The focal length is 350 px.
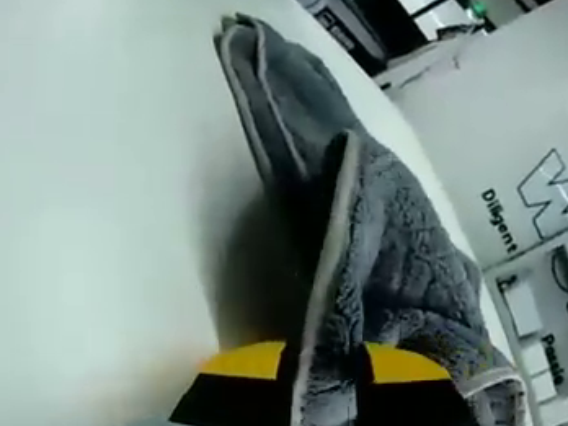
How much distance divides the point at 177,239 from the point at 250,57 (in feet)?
0.511

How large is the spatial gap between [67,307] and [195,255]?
0.057 m

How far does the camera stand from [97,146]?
0.362 feet

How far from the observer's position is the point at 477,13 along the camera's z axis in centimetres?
283.0

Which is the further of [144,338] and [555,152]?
[555,152]

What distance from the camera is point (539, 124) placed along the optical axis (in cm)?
210.6

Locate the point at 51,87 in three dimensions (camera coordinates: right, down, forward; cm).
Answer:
(-8.7, -4.3, 10.0)

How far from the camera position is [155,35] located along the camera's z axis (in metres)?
0.166

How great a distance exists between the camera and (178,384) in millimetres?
96

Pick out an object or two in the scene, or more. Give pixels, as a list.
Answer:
- grey towel (314, 172)

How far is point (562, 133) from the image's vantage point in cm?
202.3

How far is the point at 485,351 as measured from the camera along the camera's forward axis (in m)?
0.141

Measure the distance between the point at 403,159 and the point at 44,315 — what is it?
0.657 meters

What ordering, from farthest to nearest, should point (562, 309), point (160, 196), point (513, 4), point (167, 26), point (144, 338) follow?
point (513, 4), point (562, 309), point (167, 26), point (160, 196), point (144, 338)

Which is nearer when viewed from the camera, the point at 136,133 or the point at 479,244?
the point at 136,133

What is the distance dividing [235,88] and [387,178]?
11.6 cm

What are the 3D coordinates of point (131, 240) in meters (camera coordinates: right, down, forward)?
(-0.051, 0.010, 0.108)

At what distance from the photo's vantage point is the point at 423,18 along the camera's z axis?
3.190 m
